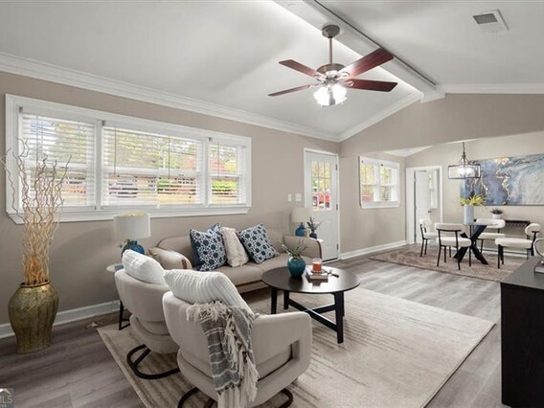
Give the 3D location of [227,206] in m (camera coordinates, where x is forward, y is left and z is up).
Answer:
(4.35, 0.68, -0.04)

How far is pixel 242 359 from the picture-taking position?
4.84 feet

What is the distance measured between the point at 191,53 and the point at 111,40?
0.77m

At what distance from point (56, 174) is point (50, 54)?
1.18m

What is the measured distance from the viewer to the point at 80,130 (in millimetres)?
3135

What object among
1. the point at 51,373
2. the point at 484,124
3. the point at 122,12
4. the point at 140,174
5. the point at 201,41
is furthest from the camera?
the point at 484,124

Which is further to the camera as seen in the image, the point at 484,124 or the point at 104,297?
the point at 484,124

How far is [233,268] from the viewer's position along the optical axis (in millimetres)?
3480

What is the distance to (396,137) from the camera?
5.21 metres

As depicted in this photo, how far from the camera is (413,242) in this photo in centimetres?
825

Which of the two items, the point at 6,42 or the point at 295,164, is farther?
the point at 295,164

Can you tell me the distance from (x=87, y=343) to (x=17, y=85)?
258cm

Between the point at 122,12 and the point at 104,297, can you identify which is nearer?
the point at 122,12

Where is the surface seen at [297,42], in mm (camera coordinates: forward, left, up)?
(3244, -279, 1808)

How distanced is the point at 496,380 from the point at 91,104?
4.45 meters

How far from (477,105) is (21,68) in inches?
224

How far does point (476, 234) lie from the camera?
5.76 metres

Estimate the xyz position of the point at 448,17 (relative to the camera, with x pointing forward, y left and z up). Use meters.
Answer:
(2.70, -1.60, 1.70)

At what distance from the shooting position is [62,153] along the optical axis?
3.02 metres

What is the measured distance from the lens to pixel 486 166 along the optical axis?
271 inches

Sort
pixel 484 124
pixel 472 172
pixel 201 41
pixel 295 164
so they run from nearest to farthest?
pixel 201 41 → pixel 484 124 → pixel 295 164 → pixel 472 172

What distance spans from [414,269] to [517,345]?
3.70 meters

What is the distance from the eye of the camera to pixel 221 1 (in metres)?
2.54
